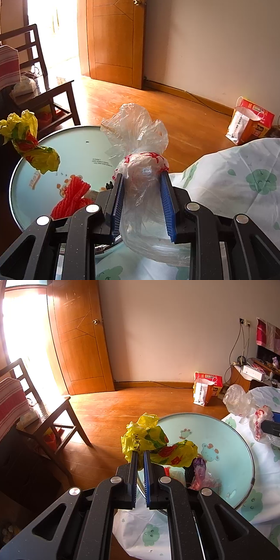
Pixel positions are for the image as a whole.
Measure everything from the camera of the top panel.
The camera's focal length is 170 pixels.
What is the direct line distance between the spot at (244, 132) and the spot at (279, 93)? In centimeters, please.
60.4 centimeters
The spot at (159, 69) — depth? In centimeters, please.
165.6 centimeters
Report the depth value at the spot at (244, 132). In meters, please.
1.096 meters
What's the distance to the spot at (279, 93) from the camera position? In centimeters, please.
106.8 centimeters
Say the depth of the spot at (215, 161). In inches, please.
9.2 inches
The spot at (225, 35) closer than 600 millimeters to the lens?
nope
